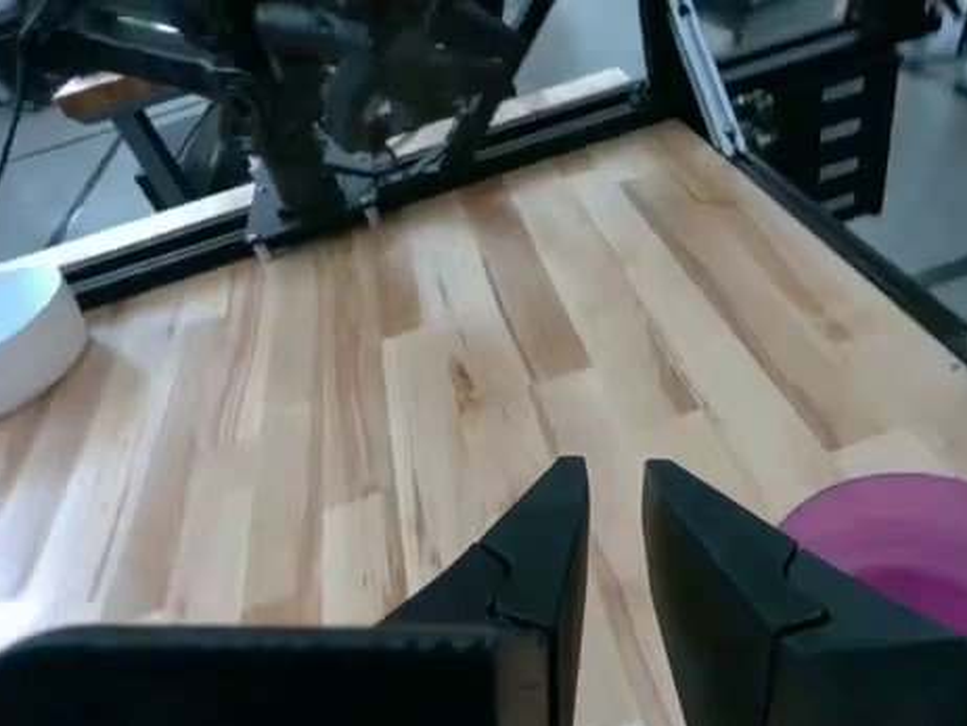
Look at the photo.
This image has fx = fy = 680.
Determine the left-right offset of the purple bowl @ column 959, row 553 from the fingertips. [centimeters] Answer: 15.4 centimeters right
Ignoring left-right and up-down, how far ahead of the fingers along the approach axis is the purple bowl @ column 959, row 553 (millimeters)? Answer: about 139 millimeters
